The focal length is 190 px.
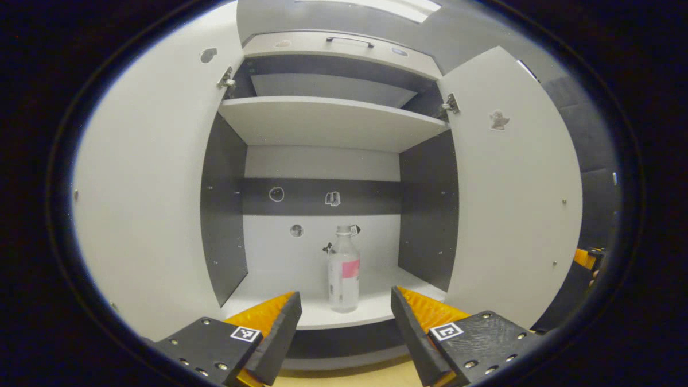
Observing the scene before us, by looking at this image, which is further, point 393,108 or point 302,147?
point 302,147

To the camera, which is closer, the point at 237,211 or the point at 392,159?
the point at 237,211

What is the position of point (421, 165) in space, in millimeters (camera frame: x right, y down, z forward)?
(229, -95, 504)

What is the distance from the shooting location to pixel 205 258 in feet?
0.787

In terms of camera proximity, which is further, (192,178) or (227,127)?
(227,127)

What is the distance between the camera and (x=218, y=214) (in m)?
0.319

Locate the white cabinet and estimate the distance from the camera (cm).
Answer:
(328, 122), 39.7 cm

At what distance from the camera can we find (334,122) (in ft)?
1.313

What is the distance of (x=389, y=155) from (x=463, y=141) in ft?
1.003

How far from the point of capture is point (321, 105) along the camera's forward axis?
321mm

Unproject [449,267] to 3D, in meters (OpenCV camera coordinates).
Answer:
(0.251, 0.196, 0.350)

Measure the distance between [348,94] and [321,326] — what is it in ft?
2.281

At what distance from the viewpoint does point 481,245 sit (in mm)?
271

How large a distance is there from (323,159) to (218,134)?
12.89 inches

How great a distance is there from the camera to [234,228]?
412 mm

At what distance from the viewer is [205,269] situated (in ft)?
0.681

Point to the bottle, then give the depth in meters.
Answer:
(344,271), 0.312 meters

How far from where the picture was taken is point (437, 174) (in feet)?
1.416

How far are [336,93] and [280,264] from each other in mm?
634
